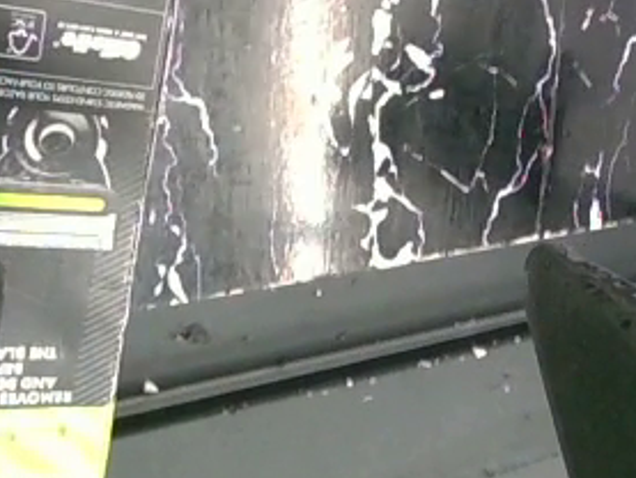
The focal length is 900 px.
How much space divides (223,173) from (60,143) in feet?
0.30

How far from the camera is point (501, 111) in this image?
345 millimetres

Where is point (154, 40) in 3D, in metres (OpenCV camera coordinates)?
(-0.039, -0.047, 0.209)

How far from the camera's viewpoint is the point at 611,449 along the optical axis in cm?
11.9

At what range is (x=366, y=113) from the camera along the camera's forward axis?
12.32 inches

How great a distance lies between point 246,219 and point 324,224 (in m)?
0.03

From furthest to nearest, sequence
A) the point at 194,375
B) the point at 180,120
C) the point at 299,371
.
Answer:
the point at 299,371 → the point at 194,375 → the point at 180,120

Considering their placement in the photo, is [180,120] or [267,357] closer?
[180,120]

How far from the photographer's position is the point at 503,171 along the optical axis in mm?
355

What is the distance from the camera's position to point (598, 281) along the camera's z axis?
12.7 cm

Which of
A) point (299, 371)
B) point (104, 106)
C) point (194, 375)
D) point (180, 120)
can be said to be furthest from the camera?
point (299, 371)

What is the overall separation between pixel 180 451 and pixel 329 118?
0.412 feet

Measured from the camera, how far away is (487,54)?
1.092 feet

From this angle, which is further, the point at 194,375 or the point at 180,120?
the point at 194,375

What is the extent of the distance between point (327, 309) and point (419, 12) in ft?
0.37

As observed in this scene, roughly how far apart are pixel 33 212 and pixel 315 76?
0.12 metres

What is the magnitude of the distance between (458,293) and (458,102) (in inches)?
3.16

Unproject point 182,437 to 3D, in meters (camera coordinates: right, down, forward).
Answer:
(-0.047, 0.068, 0.314)

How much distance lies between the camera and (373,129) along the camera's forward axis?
31.7 centimetres

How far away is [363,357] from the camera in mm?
355

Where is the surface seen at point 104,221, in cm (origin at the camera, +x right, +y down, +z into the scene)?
(-5.2, -0.4, 21.9)

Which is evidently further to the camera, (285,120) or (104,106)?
(285,120)

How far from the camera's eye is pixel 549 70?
35.1 centimetres
